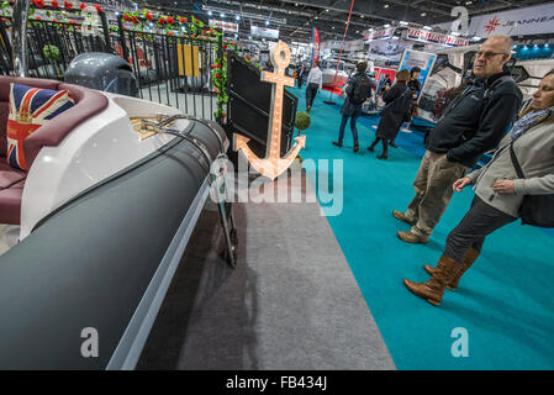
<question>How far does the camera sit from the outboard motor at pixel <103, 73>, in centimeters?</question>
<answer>224 cm.</answer>
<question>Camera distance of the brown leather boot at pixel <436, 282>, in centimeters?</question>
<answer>200 cm.</answer>
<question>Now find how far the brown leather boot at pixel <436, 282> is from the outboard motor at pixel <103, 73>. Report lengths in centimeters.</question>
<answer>297 cm.</answer>
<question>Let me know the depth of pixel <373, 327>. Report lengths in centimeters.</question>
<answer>179 cm.</answer>
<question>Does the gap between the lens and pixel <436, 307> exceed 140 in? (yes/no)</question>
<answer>No.</answer>
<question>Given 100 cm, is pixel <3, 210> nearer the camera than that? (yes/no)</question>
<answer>No.</answer>
